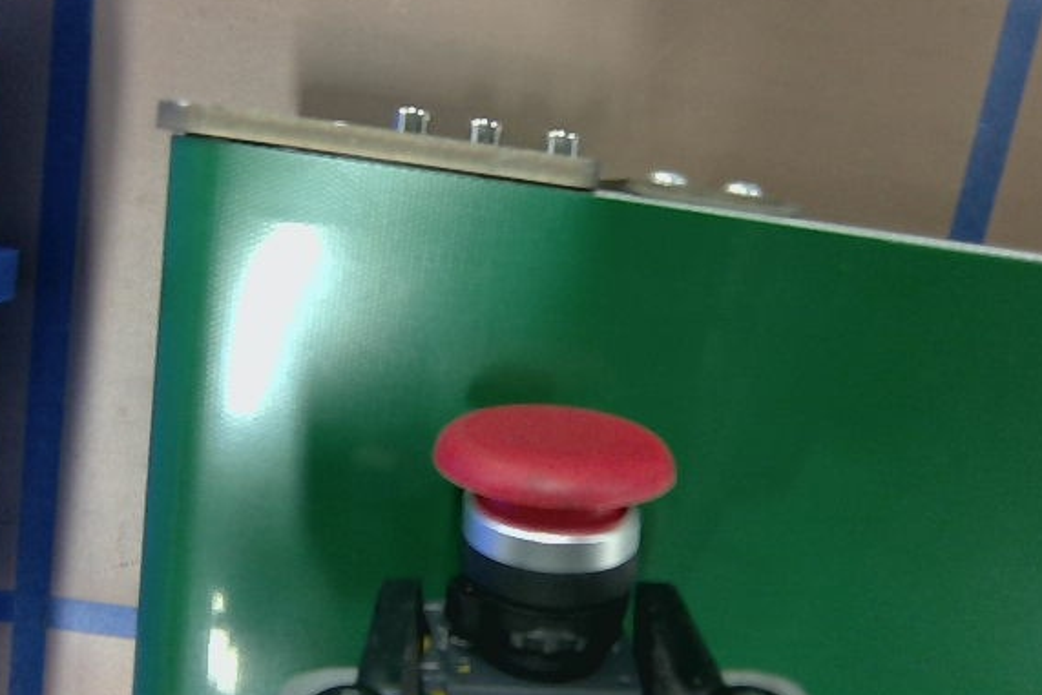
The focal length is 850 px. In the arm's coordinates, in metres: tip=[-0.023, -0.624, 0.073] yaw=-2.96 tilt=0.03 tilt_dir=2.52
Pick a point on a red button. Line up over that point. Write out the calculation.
Red button: at (548, 467)
Where the gripper would land: (539, 629)
Error right in the image ≈ 0.001 m
Error up in the image ≈ 0.036 m
Image right, in the arm's axes = (cos(yaw), sin(yaw)) = (cos(-2.96), sin(-2.96)) = (-0.984, -0.181)
Image up, in the arm's axes = (-sin(yaw), cos(yaw)) = (0.181, -0.984)
Move = error right * image right + error up * image up = 0.001 * (-0.984, -0.181) + 0.036 * (0.181, -0.984) = (0.006, -0.036) m
New position = tip + move = (-0.023, -0.624) + (0.006, -0.036) = (-0.017, -0.660) m
Length of the move = sqrt(0.006^2 + (-0.036)^2) = 0.036 m
Lined up to begin with (within 0.02 m)? 0.036 >= 0.02, so no
